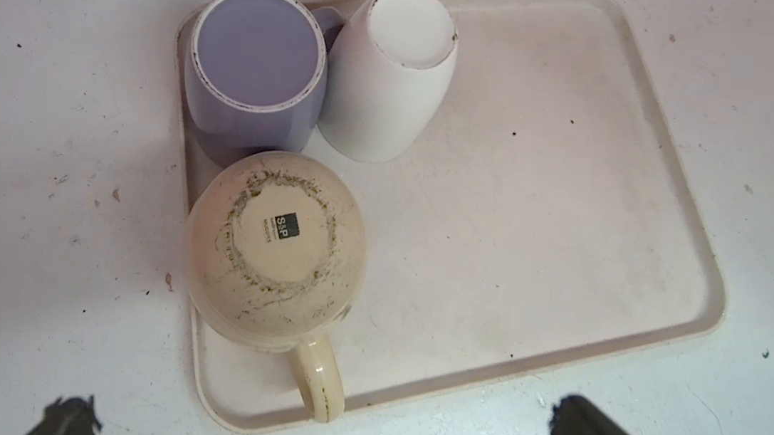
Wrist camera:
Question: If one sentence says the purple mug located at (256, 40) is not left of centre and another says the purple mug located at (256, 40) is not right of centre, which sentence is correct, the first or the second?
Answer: The second

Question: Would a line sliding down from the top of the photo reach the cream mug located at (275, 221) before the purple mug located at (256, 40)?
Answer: No

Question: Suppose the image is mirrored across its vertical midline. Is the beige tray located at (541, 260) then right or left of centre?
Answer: Left

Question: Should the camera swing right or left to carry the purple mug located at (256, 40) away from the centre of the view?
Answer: Right

